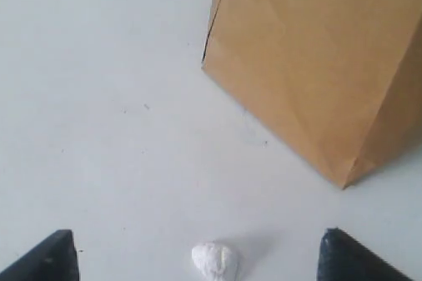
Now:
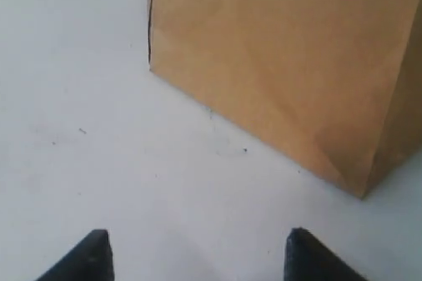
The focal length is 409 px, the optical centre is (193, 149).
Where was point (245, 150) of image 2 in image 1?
[266, 142]
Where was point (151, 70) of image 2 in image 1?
[203, 68]
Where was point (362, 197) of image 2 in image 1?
[343, 188]
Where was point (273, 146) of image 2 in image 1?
[287, 143]
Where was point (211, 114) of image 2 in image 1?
[244, 111]
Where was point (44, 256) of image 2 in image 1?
[115, 192]
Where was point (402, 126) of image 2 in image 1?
[375, 145]
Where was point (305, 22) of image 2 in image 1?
[325, 67]
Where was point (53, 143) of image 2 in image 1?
[123, 113]
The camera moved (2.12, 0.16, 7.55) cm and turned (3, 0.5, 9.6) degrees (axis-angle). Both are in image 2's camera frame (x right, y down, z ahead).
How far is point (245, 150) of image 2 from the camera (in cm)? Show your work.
Match in image 1: (266, 142)
Lens distortion: small
Without the rotation = (266, 142) rotated by (-3, -0.5, -9.6) degrees = (262, 152)
Disparity in x = 262 − 245 = 17 px
Pixels from centre = 262 − 193 = 69 px
Depth = (focal length × move right − pixels from centre × move ahead) / disparity = (409 × 2.12 − 69 × 7.55) / 17 = (867.08 − 520.95) / 17 = 346.13 / 17 = 20.4 cm
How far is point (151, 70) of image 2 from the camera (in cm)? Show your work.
Match in image 1: (203, 68)
Lens distortion: small
Without the rotation = (203, 68) rotated by (-3, -0.5, -9.6) degrees = (188, 90)
Disparity in x = 188 − 151 = 37 px
Pixels from centre = 188 − 193 = -5 px
Depth = (focal length × move right − pixels from centre × move ahead) / disparity = (409 × 2.12 − (-5) × 7.55) / 37 = (867.08 − (-37.75)) / 37 = 904.83 / 37 = 24.5 cm
